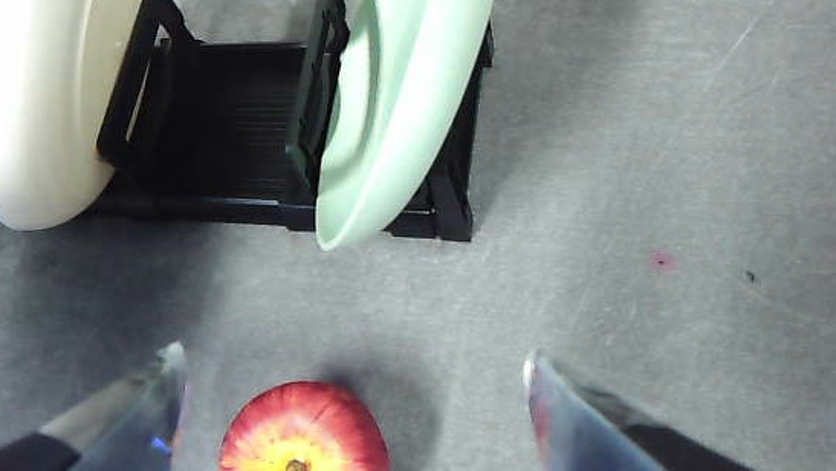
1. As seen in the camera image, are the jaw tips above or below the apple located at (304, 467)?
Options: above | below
above
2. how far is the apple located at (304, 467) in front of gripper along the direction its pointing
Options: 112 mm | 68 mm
112 mm
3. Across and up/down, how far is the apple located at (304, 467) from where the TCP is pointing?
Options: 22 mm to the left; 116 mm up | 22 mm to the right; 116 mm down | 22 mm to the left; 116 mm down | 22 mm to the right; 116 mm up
22 mm to the left; 116 mm down
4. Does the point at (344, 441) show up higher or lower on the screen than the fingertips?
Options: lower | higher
lower
